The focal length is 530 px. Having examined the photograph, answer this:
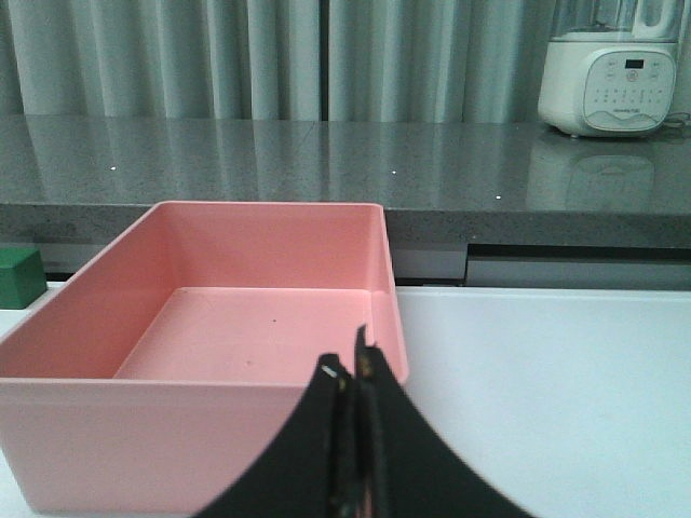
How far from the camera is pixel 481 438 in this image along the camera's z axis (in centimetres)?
38.2

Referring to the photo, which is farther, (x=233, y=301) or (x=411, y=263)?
(x=411, y=263)

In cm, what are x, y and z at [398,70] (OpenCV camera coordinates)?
(11.9, -36.9, 111.8)

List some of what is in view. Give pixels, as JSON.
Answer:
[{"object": "pink bin", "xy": [378, 271]}]

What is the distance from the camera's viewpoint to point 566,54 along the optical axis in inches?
35.75

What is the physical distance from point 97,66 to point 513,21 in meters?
0.867

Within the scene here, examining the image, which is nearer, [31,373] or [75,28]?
[31,373]

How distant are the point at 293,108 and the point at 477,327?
0.792 meters

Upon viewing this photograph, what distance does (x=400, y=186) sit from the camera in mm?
667

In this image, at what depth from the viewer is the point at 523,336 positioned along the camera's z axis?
1.680 feet

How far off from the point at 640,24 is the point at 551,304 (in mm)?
599

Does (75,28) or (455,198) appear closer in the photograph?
(455,198)

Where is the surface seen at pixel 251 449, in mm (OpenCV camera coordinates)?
(-50, 112, 294)

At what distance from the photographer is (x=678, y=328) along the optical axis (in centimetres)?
53.0

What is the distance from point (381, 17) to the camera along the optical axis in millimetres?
1098

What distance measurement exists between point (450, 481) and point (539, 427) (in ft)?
1.204

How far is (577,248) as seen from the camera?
1.958ft

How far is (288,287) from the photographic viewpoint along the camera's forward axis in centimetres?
59.3
